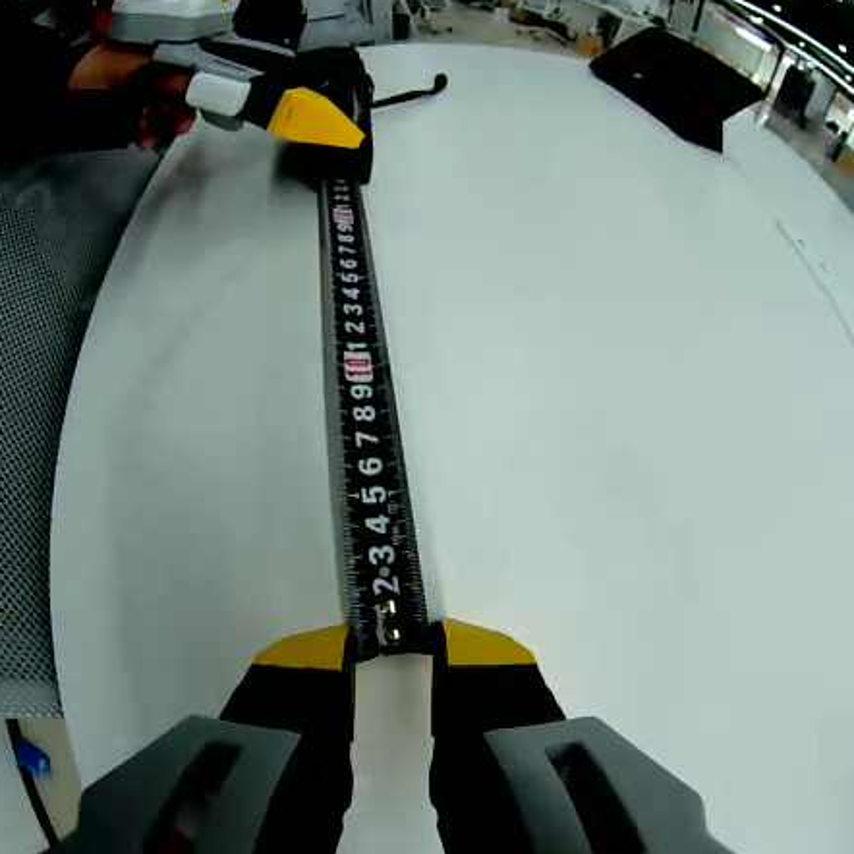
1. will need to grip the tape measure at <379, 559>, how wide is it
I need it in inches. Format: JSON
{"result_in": 1.0}
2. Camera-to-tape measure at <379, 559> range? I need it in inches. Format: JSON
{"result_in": 4.5}
